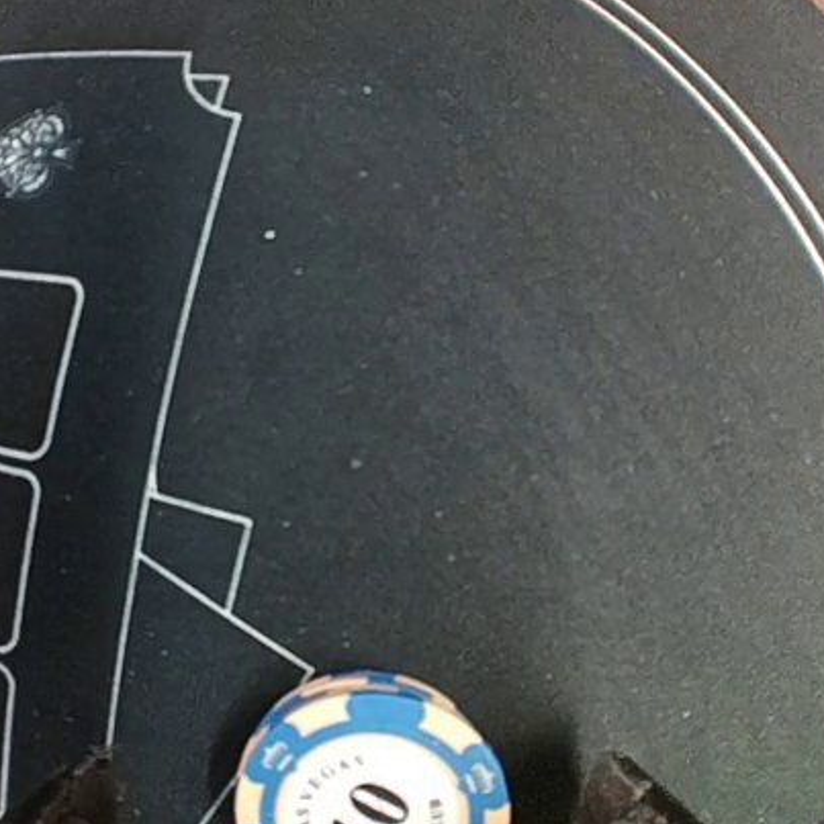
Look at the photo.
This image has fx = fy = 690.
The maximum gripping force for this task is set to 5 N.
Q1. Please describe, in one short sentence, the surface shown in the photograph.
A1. It is a dark gaming mat or tabletop printed with white lines.

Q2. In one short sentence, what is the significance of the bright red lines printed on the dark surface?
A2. The lines printed on the dark surface are white, not red.

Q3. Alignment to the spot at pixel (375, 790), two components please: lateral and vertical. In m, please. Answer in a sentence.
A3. That's 0.003 meters to the right and 0.005 meters up.

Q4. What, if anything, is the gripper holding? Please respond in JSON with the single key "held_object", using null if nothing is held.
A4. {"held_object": null}

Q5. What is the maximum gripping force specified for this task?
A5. 5 N

